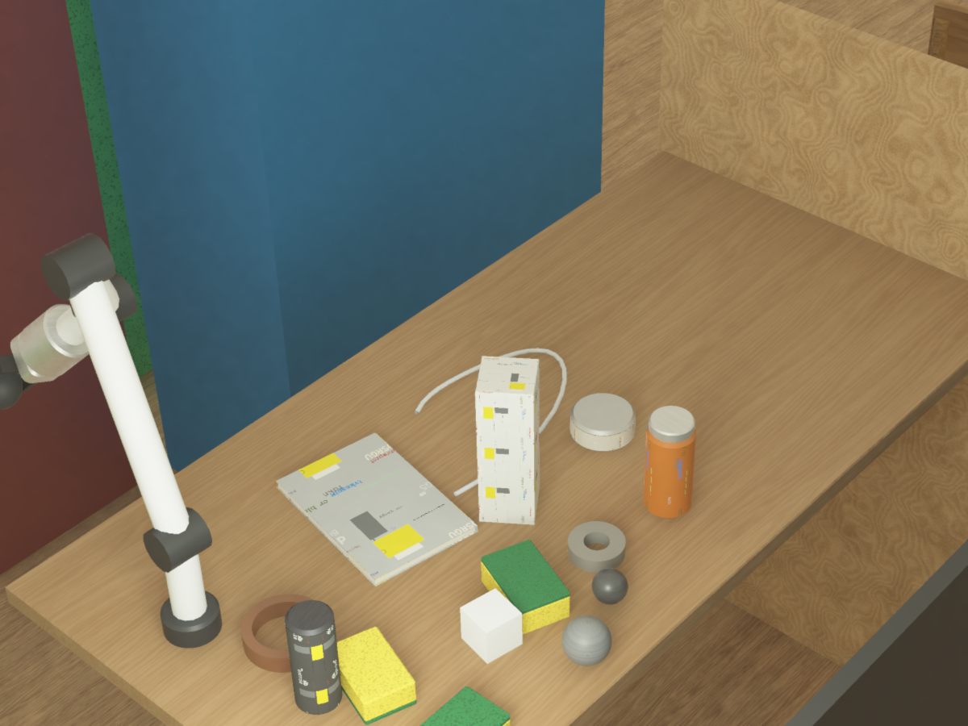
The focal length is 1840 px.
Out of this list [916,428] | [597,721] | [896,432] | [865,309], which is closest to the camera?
[896,432]

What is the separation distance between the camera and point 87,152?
321.9 centimetres

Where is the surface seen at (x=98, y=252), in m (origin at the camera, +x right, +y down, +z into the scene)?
(-0.399, -0.114, 1.904)

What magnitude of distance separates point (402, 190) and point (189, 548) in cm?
133.3

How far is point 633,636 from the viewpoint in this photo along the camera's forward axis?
212.3 cm

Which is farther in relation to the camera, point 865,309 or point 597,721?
point 597,721

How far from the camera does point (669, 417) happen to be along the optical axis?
2.211 meters

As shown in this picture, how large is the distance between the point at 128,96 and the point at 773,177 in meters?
1.112

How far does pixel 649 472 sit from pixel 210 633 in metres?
0.559

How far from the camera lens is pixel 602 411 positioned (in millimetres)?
2385

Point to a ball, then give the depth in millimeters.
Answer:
(610,586), 2135 millimeters

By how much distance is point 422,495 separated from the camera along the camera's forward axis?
2.301m

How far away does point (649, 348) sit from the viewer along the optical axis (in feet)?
8.348

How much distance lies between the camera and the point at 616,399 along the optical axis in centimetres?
240.4

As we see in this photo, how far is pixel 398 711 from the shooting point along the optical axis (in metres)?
2.039

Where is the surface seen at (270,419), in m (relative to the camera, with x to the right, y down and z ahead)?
(-0.283, 0.074, 2.443)

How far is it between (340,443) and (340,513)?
147mm

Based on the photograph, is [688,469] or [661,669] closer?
[688,469]
